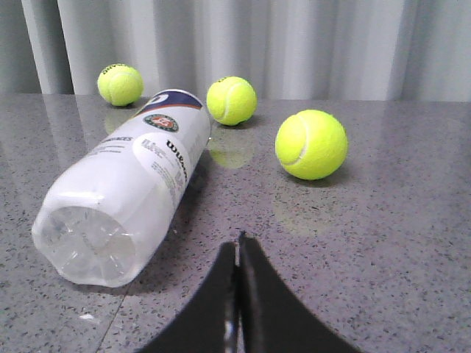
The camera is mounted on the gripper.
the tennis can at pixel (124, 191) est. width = 7 centimeters
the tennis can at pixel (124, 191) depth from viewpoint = 20 centimeters
